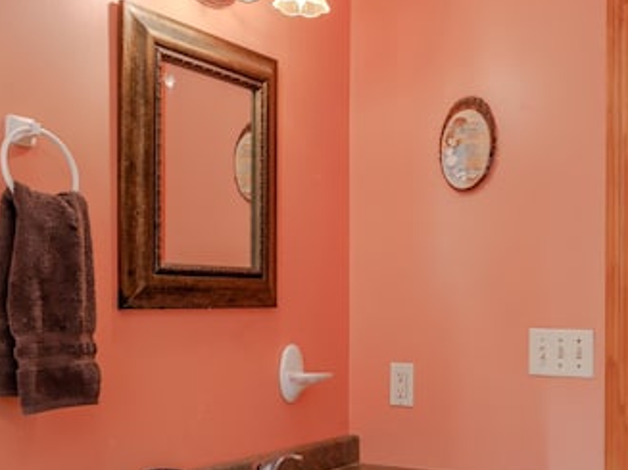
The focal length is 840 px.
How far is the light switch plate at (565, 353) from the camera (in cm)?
200.6
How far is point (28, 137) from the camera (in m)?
1.397
